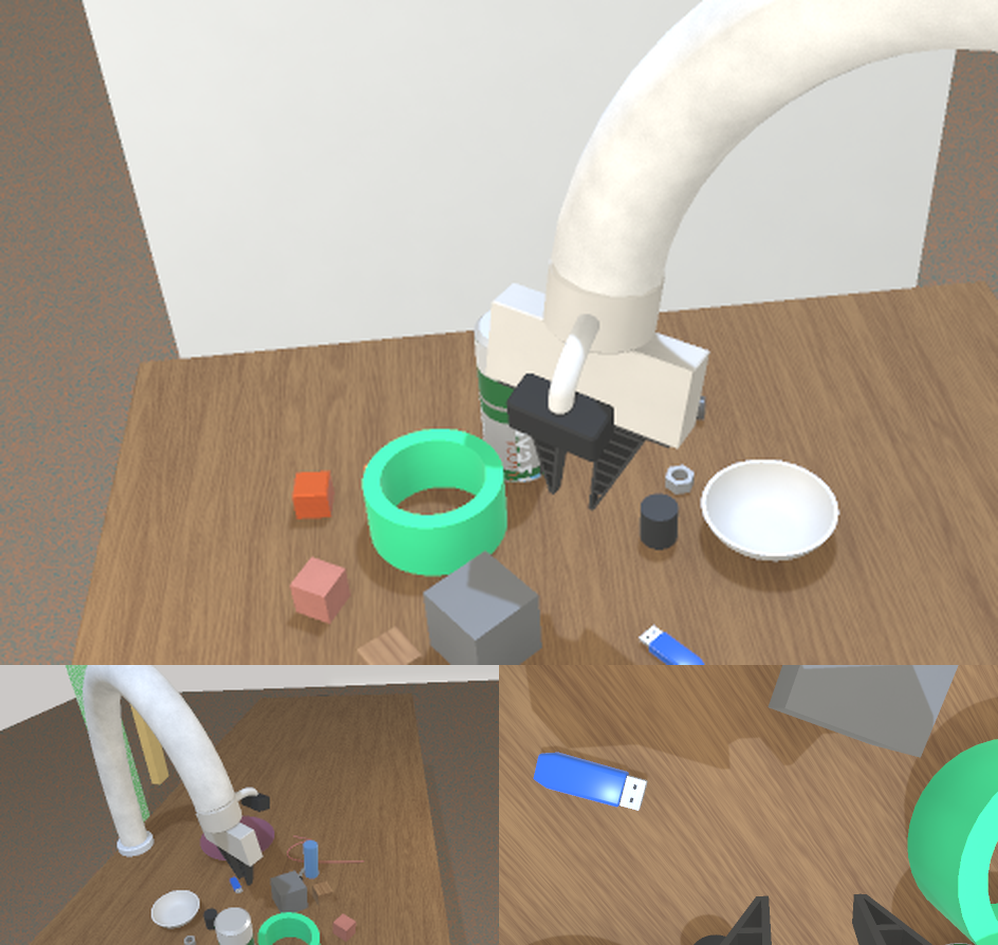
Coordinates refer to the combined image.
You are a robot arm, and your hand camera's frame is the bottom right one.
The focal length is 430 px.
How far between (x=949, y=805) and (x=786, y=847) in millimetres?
77

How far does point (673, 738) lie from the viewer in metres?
0.199

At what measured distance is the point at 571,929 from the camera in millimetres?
216

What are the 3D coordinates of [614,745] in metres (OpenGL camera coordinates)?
(-0.060, 0.027, -0.198)

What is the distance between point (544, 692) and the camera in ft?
0.626

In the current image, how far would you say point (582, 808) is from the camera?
0.667ft

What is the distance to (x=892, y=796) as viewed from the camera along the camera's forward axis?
21.2 centimetres

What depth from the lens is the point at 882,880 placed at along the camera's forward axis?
0.728 ft

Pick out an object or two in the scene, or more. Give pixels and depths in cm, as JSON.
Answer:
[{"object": "plug", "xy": [589, 780], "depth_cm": 19.3}, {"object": "cube", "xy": [874, 668], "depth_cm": 14.6}]

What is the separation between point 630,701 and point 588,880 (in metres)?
0.087

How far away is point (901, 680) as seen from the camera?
0.148m

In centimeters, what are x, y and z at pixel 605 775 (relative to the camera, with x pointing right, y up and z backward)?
(-6.3, 1.3, -19.2)

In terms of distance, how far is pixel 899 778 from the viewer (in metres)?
0.210
